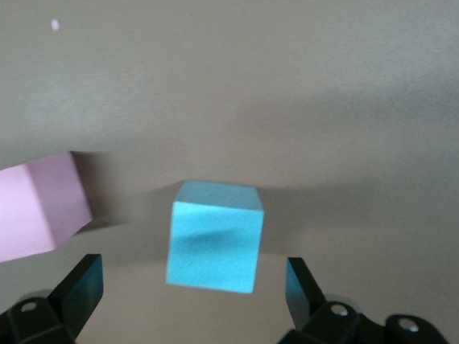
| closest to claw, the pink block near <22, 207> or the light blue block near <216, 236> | The light blue block |
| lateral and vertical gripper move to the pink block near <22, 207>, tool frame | 0.121 m to the left, 0.022 m up |
